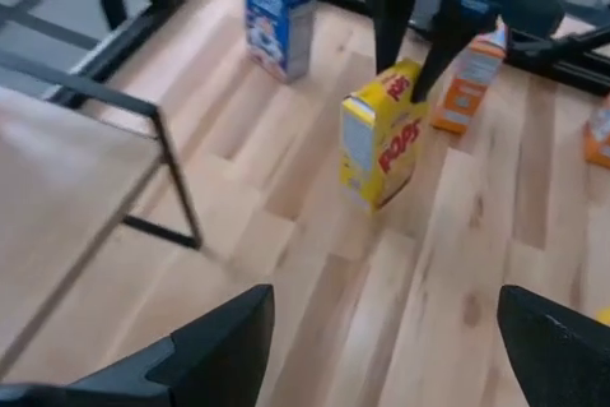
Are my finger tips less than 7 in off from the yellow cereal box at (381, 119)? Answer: nope
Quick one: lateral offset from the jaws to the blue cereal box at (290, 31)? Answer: I'd say 8.3 cm left.
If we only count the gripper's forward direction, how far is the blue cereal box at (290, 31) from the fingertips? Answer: Approximately 41.8 cm.
